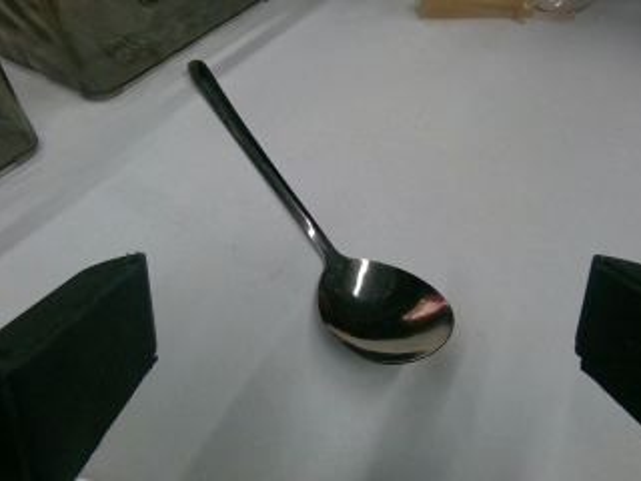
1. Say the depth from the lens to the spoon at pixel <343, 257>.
about 15.8 centimetres
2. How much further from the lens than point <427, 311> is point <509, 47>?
about 14.2 centimetres
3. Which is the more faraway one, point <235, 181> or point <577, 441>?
point <235, 181>
